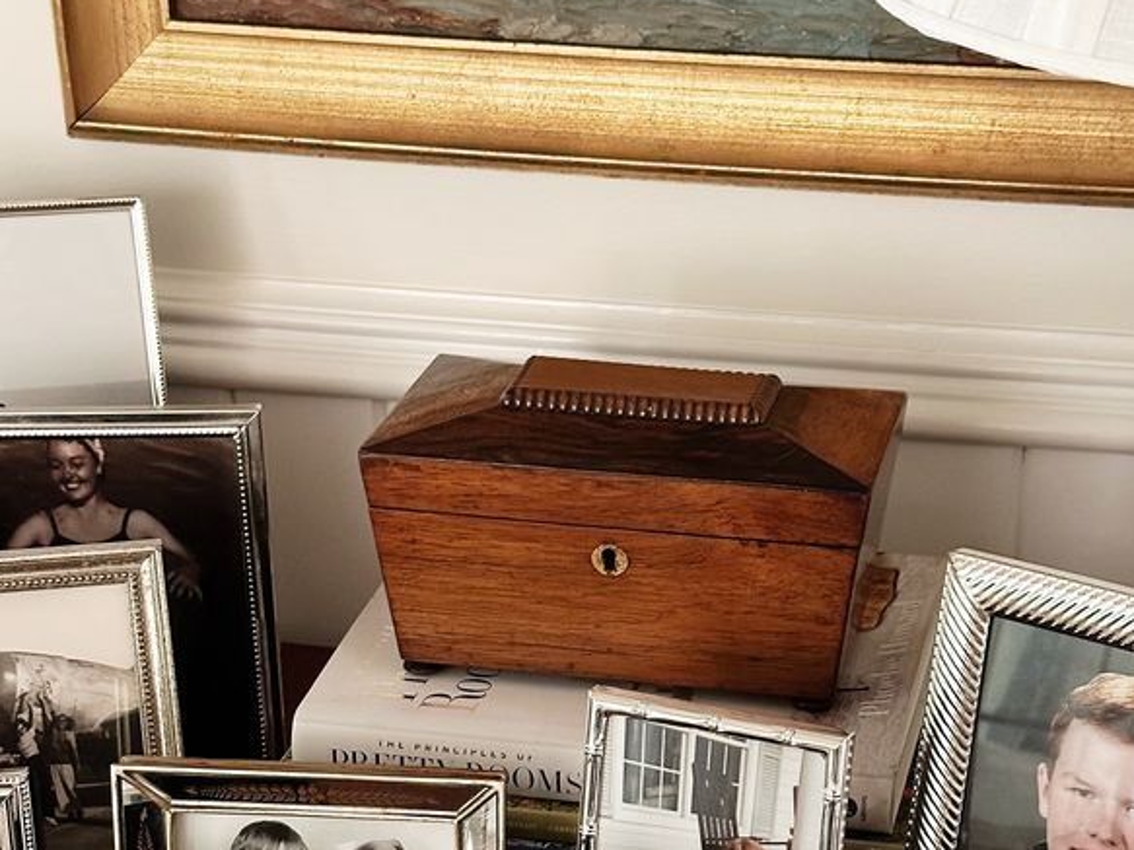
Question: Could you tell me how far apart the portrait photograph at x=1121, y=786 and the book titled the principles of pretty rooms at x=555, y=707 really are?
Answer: Roughly 0.33 metres in a straight line.

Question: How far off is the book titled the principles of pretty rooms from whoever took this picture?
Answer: Somewhere near 1.56 metres.

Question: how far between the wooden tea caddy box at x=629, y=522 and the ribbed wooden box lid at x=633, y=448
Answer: They're about 0.04 metres apart.

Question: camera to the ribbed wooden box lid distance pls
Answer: Roughly 1.50 metres from the viewpoint.

